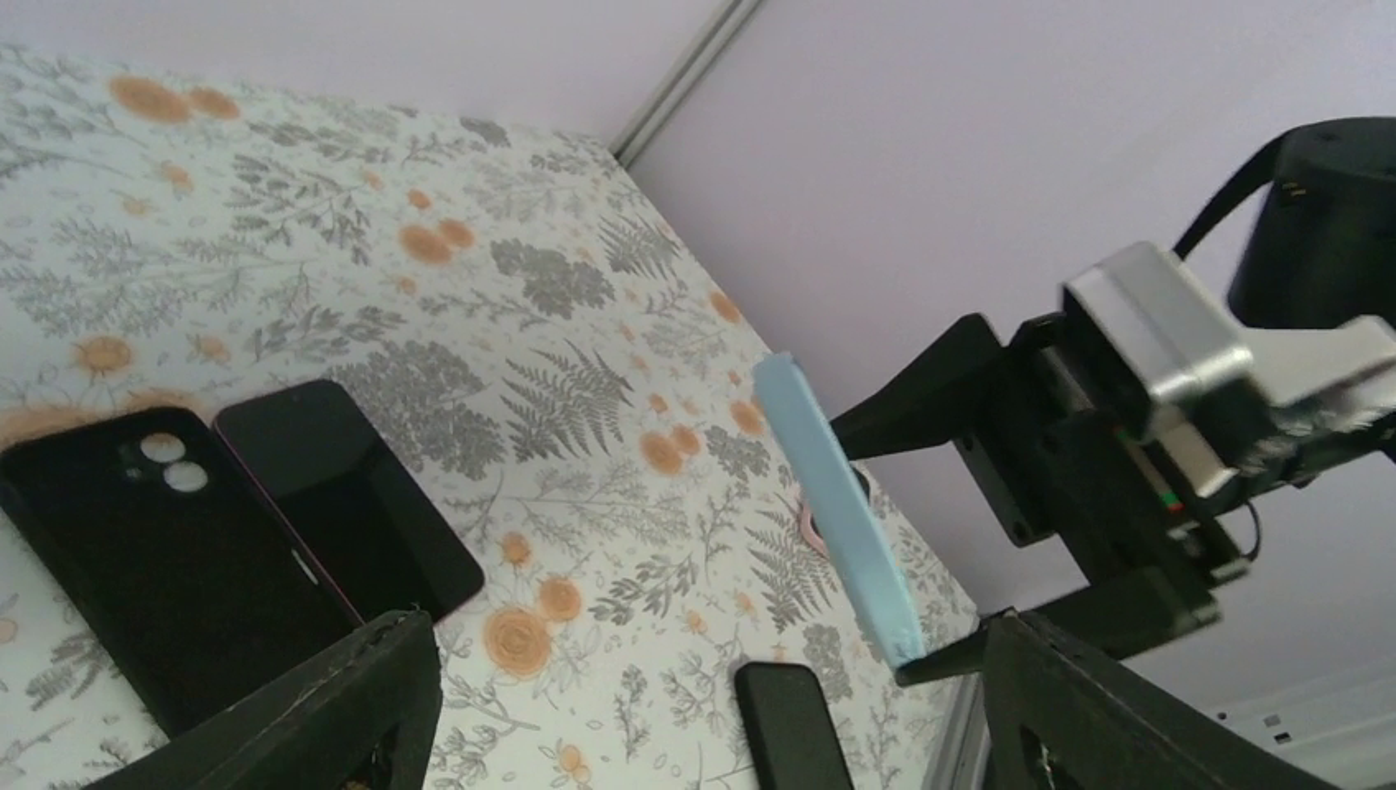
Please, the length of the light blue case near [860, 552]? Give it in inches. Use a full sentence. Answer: The estimated length of the light blue case near [860, 552] is 3.6 in.
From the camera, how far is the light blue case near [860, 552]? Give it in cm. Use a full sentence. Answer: The z-distance from the camera to the light blue case near [860, 552] is 16.7 cm.
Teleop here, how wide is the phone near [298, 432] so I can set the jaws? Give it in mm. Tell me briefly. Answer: The estimated width of the phone near [298, 432] is 65 mm.
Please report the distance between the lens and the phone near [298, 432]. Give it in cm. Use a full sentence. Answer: The camera sees the phone near [298, 432] at a depth of 36.1 cm.
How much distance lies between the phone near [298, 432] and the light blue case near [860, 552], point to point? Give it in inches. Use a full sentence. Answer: As the crow flies, the phone near [298, 432] to the light blue case near [860, 552] is 12.3 in.
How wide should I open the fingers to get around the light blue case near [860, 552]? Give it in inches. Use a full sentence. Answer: The width of the light blue case near [860, 552] is 0.5 in.
